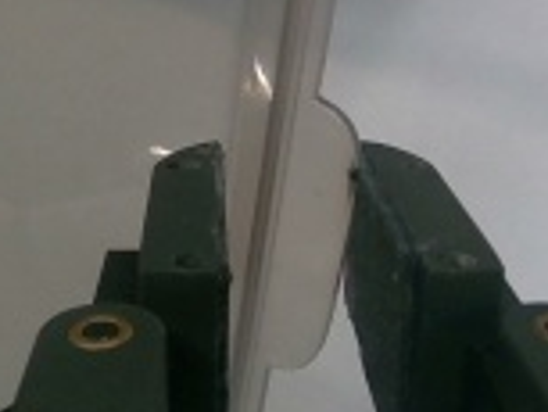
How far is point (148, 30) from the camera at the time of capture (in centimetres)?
20.9

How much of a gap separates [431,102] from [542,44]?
0.03m

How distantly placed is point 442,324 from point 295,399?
0.12m

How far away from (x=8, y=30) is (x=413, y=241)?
184mm

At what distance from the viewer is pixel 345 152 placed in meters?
0.10

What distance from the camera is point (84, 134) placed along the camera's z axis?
21.3 centimetres

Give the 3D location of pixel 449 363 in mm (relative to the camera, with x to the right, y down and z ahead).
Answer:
(17, 15, 78)

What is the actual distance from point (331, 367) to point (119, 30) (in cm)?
10.6

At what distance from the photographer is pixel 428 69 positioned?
7.53 inches

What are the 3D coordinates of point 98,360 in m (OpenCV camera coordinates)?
(-0.015, 0.013, 0.068)

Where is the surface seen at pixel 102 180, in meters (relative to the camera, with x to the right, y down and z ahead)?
(-0.047, -0.007, 0.208)

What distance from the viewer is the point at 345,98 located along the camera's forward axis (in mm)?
197

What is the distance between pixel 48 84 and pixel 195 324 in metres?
0.16

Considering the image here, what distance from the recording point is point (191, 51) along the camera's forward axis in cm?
20.3

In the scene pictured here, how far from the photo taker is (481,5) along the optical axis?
0.622 ft

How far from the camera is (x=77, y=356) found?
0.07 meters

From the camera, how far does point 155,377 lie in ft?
0.22
